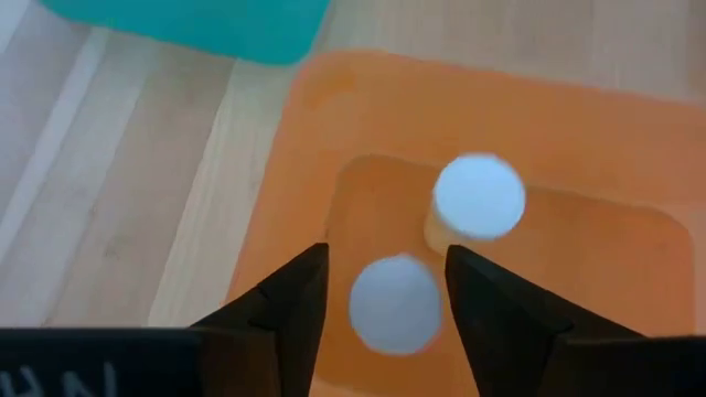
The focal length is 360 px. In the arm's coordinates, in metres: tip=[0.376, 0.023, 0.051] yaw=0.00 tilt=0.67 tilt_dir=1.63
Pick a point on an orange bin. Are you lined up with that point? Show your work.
Orange bin: at (368, 193)
Spot straight below the gripper: (389, 264)
Error right in the image ≈ -0.006 m
Error up in the image ≈ 0.043 m
Image right, in the arm's axes = (cos(yaw), sin(yaw)) = (cos(0.00), sin(0.00)) = (1.000, 0.000)
Image up, in the arm's axes = (-sin(yaw), cos(yaw)) = (0.000, 1.000)
Move = error right × image right + error up × image up = -0.006 × (1.000, 0.000) + 0.043 × (0.000, 1.000) = (-0.006, 0.043) m
Target = tip + move = (0.376, 0.023) + (-0.006, 0.043) = (0.370, 0.066) m
Length of the move = √((-0.006)² + 0.043²) = 0.043 m
Lined up (within 0.02 m)? 0.043 ≥ 0.02, so no
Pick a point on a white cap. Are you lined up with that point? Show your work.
White cap: at (479, 189)
Spot straight below the gripper: (389, 264)
Error right in the image ≈ 0.028 m
Error up in the image ≈ 0.020 m
Image right, in the arm's axes = (cos(yaw), sin(yaw)) = (cos(0.00), sin(0.00)) = (1.000, 0.000)
Image up, in the arm's axes = (-sin(yaw), cos(yaw)) = (0.000, 1.000)
Move = error right × image right + error up × image up = 0.028 × (1.000, 0.000) + 0.020 × (0.000, 1.000) = (0.028, 0.020) m
Target = tip + move = (0.376, 0.023) + (0.028, 0.020) = (0.404, 0.043) m
Length of the move = √(0.028² + 0.020²) = 0.034 m
Lined up (within 0.02 m)? 0.034 ≥ 0.02, so no
